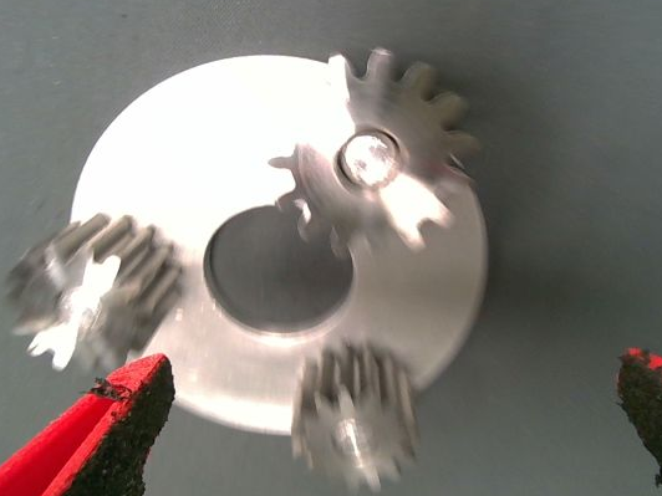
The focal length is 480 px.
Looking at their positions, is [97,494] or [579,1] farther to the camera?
[579,1]

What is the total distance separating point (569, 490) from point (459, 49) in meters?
0.181

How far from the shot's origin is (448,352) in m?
0.168

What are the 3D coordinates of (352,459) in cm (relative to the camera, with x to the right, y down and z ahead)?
(0.7, 6.6, 14.9)

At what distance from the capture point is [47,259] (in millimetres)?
133

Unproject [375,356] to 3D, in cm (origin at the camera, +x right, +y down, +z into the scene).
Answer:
(1.5, 3.8, 16.6)

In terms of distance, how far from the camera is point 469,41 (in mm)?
134

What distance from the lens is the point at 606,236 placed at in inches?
6.09

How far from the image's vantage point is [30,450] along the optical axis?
0.070 m

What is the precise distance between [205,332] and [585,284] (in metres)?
0.133

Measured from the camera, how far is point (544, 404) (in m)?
0.179

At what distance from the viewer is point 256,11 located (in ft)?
0.442

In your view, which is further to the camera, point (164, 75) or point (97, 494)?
point (164, 75)

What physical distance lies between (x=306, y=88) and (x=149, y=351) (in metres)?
0.105

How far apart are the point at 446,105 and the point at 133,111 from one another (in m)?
0.092

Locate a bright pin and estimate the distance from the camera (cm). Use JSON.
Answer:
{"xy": [370, 160], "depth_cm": 13.7}

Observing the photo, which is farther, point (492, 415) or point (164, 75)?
point (492, 415)

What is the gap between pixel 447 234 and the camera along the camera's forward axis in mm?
151
